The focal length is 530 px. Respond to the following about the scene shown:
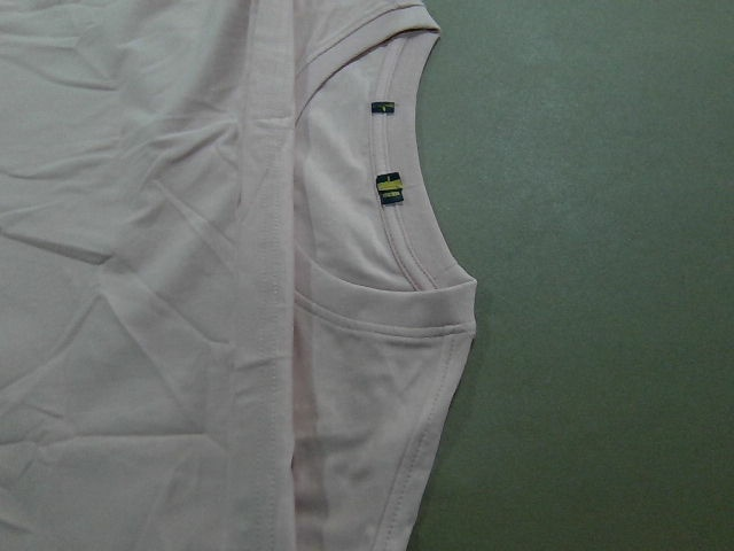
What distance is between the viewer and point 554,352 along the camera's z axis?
223 millimetres

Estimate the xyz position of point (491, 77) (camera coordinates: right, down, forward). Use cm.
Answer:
(6.5, -10.4, 28.1)

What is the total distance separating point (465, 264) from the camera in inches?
9.56

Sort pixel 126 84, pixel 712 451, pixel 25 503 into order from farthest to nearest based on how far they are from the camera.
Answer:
pixel 126 84, pixel 25 503, pixel 712 451

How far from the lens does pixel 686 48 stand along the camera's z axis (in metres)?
0.271

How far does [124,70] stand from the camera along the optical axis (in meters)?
0.317

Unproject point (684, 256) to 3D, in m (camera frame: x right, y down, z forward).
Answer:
(0.138, -0.007, 0.231)

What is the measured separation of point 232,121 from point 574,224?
185mm

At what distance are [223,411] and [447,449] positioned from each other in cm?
9.8

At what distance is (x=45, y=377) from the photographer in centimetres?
24.8

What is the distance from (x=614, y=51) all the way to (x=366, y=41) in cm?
13.2

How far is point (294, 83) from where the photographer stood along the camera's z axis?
11.53 inches

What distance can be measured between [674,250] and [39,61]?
1.230 feet

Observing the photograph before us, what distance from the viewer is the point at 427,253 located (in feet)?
0.806

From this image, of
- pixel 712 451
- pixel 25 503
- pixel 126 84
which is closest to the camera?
pixel 712 451

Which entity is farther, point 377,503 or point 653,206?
point 653,206

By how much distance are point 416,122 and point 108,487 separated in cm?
22.3

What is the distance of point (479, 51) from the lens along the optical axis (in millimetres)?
288

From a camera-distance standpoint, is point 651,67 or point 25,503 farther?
point 651,67

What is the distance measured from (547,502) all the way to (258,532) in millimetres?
113

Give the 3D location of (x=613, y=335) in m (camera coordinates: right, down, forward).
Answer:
(0.102, 0.026, 0.222)

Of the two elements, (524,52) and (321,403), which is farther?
(524,52)

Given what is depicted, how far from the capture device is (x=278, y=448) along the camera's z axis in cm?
22.2
